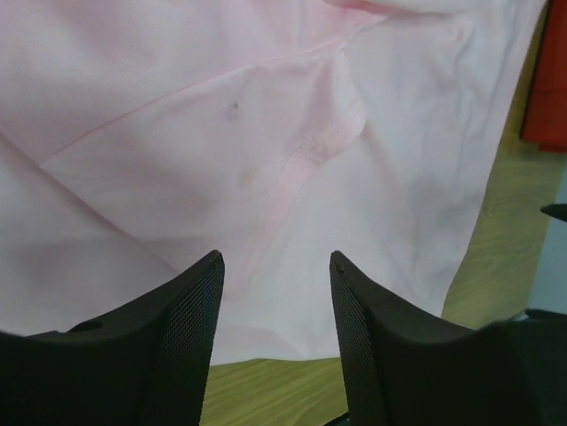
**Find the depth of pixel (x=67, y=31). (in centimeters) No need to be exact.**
14 cm.

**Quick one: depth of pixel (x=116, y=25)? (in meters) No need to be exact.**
0.15 m.

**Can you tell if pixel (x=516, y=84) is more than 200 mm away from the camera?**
Yes.

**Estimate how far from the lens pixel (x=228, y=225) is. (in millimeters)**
206 mm.

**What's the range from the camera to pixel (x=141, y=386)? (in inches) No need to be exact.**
3 in.

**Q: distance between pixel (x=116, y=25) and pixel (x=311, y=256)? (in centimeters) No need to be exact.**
17 cm.

